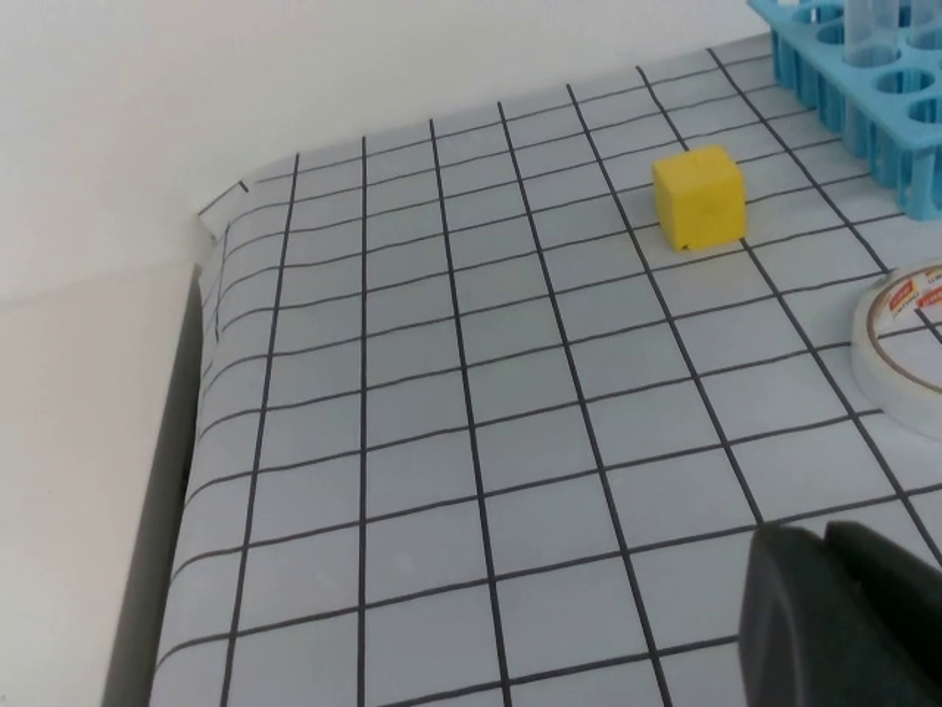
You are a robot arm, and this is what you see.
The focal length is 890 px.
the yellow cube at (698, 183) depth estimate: 44.4cm.
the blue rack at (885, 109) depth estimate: 42.2cm.
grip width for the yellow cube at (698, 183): 4.6cm.
